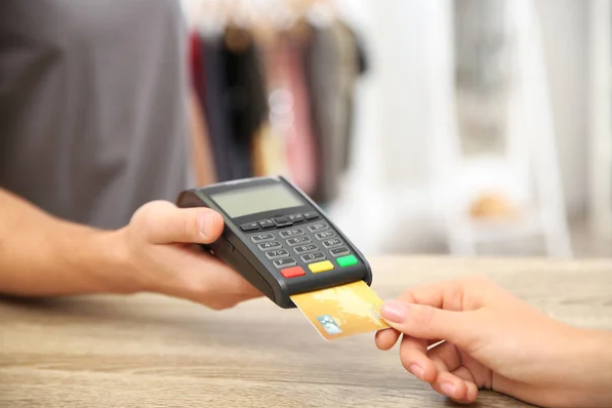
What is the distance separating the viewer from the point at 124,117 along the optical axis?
116 centimetres

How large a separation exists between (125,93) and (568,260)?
0.68 m

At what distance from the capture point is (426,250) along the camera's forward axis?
3.19 metres

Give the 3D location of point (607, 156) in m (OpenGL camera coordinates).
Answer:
(1.27, 0.20, -3.18)

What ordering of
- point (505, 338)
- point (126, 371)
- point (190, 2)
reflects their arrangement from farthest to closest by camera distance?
point (190, 2), point (126, 371), point (505, 338)

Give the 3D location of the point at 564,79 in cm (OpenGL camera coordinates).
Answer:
(116, 56, -340)

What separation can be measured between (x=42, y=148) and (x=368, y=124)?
210cm

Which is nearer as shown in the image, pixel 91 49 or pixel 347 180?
pixel 91 49

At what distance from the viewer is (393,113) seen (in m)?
3.25

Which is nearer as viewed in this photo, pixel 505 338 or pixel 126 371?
pixel 505 338

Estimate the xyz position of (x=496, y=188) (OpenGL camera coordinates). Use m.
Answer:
(0.74, 0.06, -2.95)

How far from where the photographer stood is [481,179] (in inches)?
115

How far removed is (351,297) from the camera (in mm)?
589

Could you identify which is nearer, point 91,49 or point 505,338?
point 505,338

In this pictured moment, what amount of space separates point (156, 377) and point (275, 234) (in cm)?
15

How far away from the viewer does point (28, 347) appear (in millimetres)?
699

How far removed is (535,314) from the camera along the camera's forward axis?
1.84 ft

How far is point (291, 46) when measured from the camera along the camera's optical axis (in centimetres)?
247

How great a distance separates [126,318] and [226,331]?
0.12 meters

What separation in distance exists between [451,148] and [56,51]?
6.92 ft

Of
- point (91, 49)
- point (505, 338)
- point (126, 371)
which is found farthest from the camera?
point (91, 49)

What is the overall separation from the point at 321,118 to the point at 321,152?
0.11 metres

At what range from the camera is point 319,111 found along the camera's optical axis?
249cm
